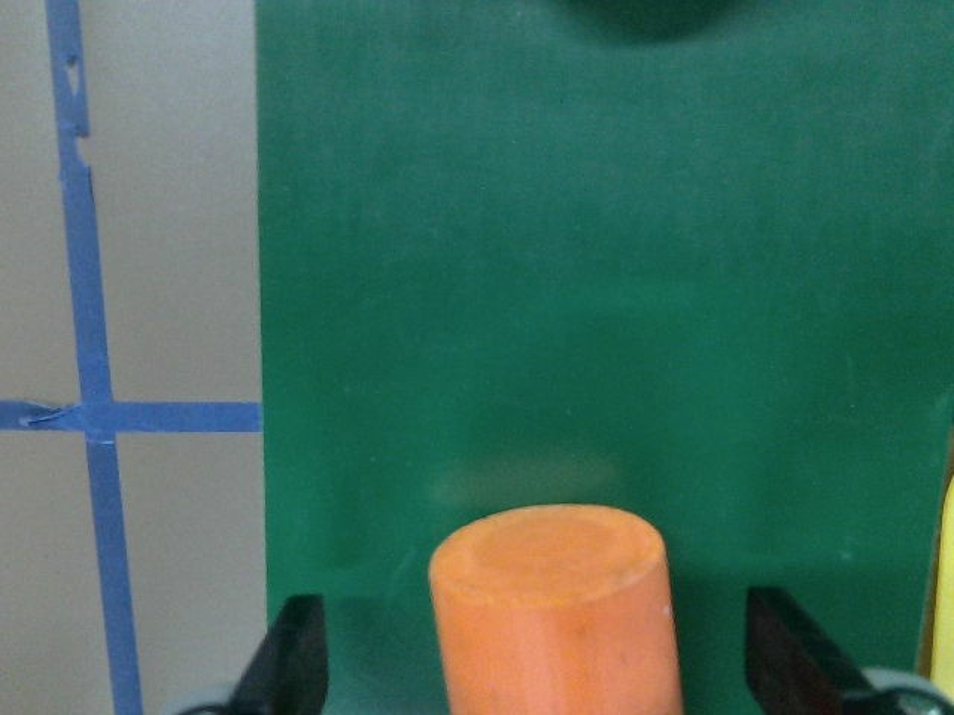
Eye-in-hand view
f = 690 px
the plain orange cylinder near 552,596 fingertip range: 4 centimeters
